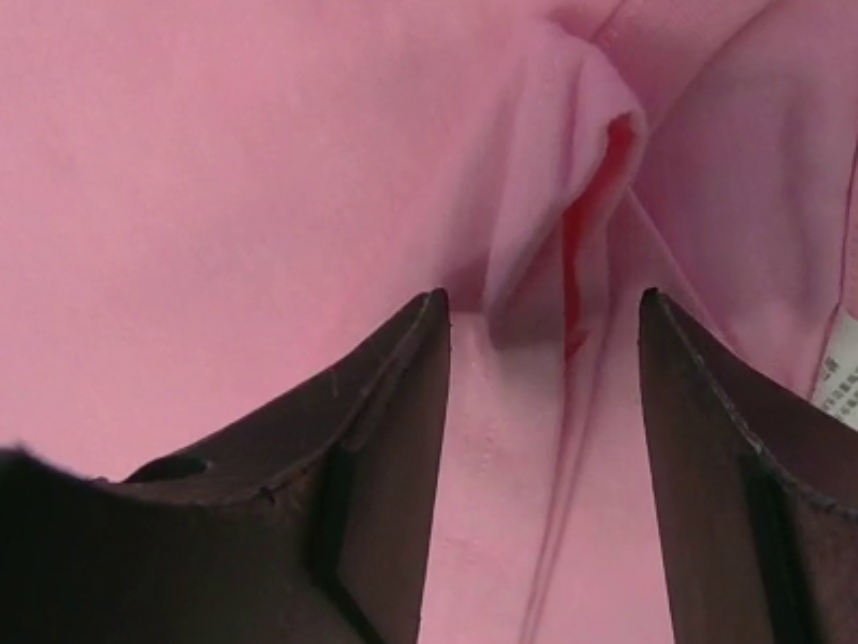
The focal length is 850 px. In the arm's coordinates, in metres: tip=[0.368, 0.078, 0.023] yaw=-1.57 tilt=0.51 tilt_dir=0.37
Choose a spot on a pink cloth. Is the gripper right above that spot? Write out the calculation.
Pink cloth: at (277, 11)
Going straight down, the gripper lands at: (544, 306)
Offset right in the image ≈ -0.048 m
Offset up in the image ≈ 0.049 m
Image right, in the arm's axes = (cos(yaw), sin(yaw)) = (cos(-1.57), sin(-1.57)) = (0.001, -1.000)
Image up, in the arm's axes = (-sin(yaw), cos(yaw)) = (1.000, 0.001)
Move = offset right × image right + offset up × image up = -0.048 × (0.001, -1.000) + 0.049 × (1.000, 0.001) = (0.049, 0.048) m
Goal = tip + move = (0.368, 0.078) + (0.049, 0.048) = (0.417, 0.126) m
Distance to move = √(0.049² + 0.048²) = 0.069 m
Lined up (within 0.02 m)? 0.069 ≥ 0.02, so no
